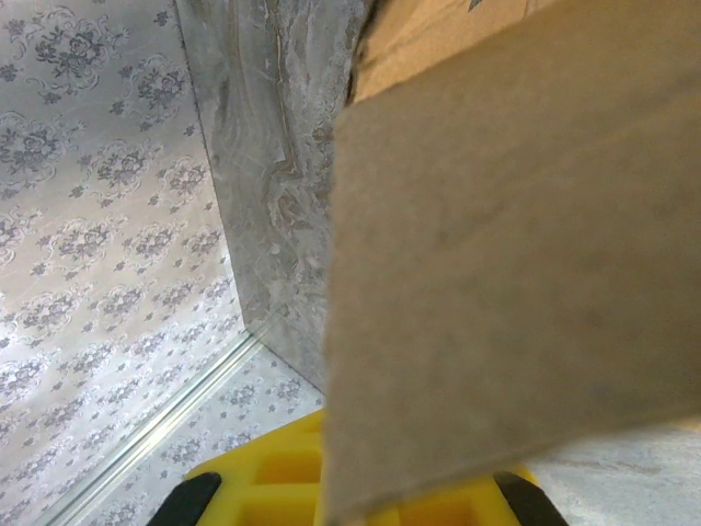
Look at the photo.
How far do you reckon pixel (65, 377) is from pixel (102, 197)?
1: 372 millimeters
2: 246 millimeters
-> 2: 246 millimeters
Find the distance between pixel (65, 377) and the camera.
1: 153 millimeters
2: 84 millimeters
3: 515 millimeters
4: 281 millimeters
-> 3: 515 millimeters
Say the depth of pixel (288, 265).
1: 545 millimeters
2: 251 millimeters
-> 1: 545 millimeters
I'm checking: pixel (48, 138) further than 200 millimeters from the camera?
1: No
2: Yes
-> 2: Yes
If you stretched a string from pixel (342, 54) straight to pixel (288, 265), how long would it be?
1: 303 millimeters
2: 512 millimeters
3: 179 millimeters
-> 1: 303 millimeters
